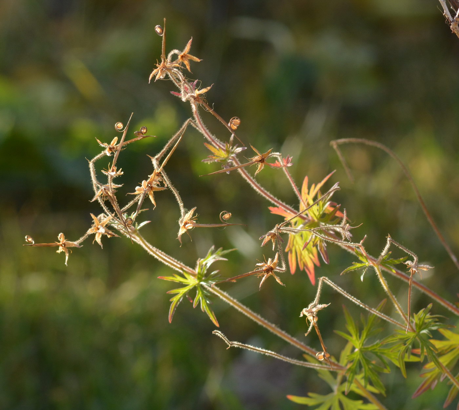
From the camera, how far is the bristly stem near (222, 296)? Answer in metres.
0.253

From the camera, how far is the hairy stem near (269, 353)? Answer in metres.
0.249

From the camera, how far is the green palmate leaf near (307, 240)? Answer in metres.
0.274

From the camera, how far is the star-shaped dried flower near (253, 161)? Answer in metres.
0.244

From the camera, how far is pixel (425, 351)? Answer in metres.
0.247

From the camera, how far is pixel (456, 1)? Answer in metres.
0.235

